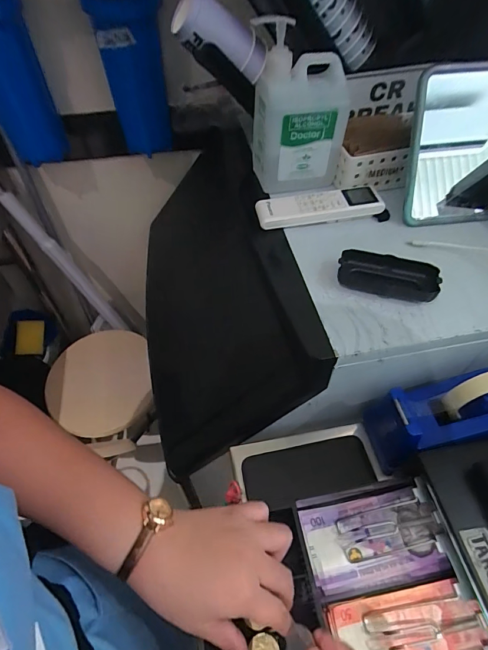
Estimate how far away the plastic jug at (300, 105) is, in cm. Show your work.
Edges: (286, 16), (287, 193)
True span ≈ 24.8 cm
Apparent span = √((287 − 286)² + (193 − 16)²) = 177 px
Focal length ≈ 380 px
Distance from the camera = focal length × true span ÷ apparent span = 380 × 24.8 ÷ 177 = 53.2 cm
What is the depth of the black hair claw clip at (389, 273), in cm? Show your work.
Edges: (339, 266), (440, 288)
True span ≈ 12.4 cm
Apparent span = √((440 − 339)² + (288 − 266)²) = 103 px
Distance from the camera = focal length × true span ÷ apparent span = 380 × 12.4 ÷ 103 = 45.7 cm
